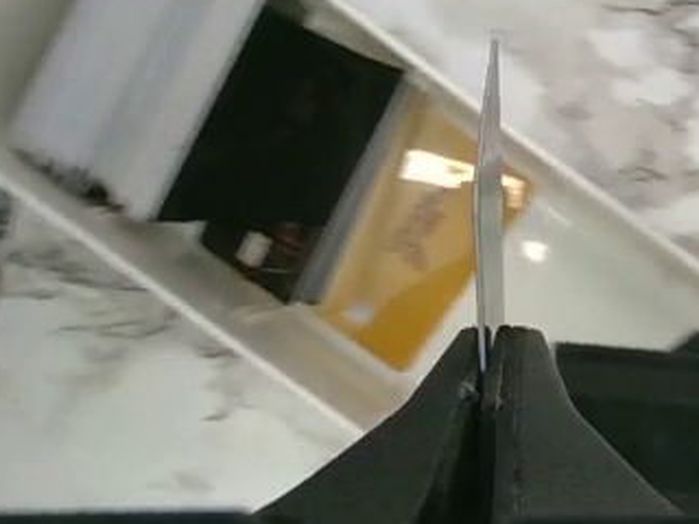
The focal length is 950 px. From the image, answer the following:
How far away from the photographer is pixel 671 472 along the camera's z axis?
339 mm

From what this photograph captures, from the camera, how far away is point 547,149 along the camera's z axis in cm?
34.4

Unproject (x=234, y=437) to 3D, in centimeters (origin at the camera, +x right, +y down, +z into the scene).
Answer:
(-4.0, 6.5, 37.0)

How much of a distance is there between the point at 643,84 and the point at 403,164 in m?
0.094

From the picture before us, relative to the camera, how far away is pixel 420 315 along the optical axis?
351 mm

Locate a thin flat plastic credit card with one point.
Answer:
(490, 197)

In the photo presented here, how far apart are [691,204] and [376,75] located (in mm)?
125

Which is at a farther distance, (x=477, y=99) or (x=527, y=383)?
(x=477, y=99)

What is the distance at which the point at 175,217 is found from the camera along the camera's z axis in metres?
0.331

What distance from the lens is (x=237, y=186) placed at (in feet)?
1.124

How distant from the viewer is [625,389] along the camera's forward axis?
0.341 meters

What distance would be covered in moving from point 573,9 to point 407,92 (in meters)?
0.073

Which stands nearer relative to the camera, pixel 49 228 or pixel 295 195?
pixel 295 195

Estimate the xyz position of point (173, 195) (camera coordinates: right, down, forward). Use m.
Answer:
(-0.054, -0.022, 0.320)

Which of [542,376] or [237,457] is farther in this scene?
[237,457]

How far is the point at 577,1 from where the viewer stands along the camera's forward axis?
342mm

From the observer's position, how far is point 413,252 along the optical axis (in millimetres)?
350

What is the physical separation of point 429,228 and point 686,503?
0.141m
